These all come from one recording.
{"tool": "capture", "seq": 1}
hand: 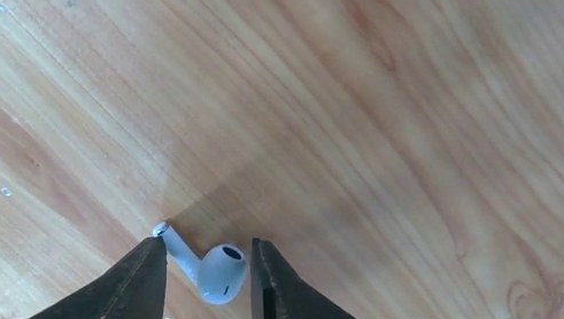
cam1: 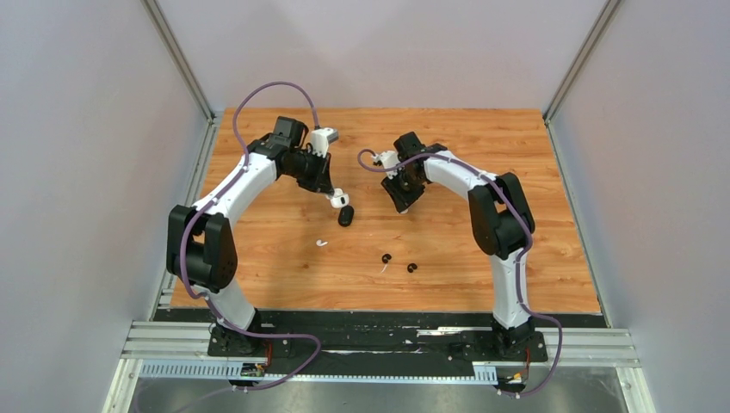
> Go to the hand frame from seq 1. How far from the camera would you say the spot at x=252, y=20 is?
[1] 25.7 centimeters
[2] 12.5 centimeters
[2] 12.5 centimeters
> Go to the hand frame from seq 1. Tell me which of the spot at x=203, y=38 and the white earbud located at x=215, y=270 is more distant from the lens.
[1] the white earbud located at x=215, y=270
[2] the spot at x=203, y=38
[1] the white earbud located at x=215, y=270
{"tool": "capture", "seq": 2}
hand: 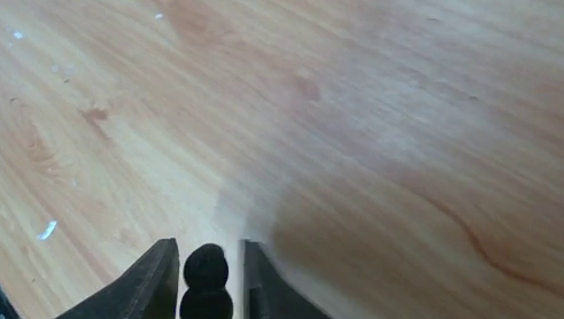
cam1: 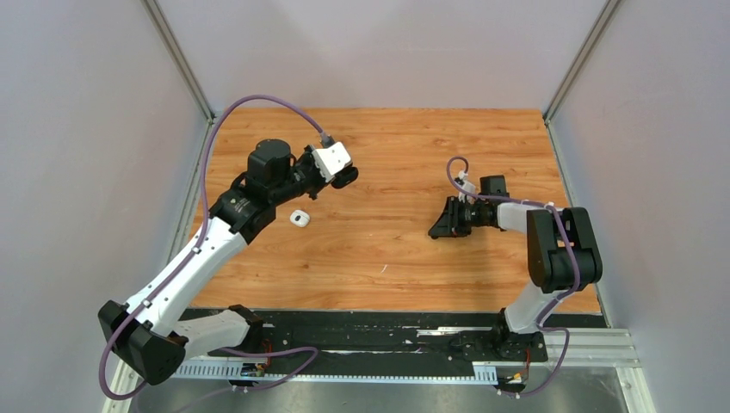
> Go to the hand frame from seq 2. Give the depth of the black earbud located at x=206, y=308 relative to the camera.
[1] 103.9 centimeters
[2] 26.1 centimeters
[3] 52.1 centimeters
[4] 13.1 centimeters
[4] 13.1 centimeters
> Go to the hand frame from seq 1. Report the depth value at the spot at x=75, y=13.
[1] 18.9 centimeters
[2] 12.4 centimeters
[2] 12.4 centimeters
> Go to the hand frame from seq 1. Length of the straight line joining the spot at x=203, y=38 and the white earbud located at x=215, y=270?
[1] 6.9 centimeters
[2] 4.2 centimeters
[1] 6.9 centimeters
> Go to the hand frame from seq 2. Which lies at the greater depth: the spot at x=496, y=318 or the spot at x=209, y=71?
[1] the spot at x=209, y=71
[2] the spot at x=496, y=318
[1] the spot at x=209, y=71
